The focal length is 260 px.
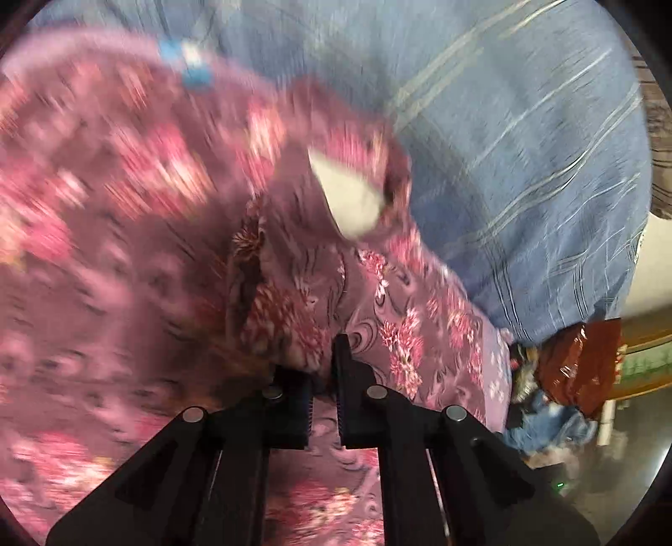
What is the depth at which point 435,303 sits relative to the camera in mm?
218

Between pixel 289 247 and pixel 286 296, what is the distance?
1.10 inches

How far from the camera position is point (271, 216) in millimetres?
116

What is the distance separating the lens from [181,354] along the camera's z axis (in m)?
0.104

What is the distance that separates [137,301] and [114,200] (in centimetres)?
5.3

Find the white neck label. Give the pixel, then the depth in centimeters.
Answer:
(348,197), 15.6 centimeters

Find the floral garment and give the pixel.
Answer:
(399, 336)

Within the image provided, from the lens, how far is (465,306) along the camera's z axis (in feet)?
0.885

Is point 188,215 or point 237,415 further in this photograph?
point 188,215

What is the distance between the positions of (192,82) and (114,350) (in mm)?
167

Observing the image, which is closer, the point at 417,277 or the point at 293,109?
the point at 293,109

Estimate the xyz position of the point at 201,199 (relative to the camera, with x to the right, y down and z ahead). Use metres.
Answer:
(-0.069, -0.042, 0.123)

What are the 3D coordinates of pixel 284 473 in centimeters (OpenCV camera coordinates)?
(-2.6, 11.1, 11.4)

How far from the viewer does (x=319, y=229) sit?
0.463 feet

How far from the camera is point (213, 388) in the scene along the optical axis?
108 mm

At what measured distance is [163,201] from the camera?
0.360 feet

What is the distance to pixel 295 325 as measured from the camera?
0.297 feet

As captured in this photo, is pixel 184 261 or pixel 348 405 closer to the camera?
pixel 348 405

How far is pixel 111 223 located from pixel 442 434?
15.9 centimetres
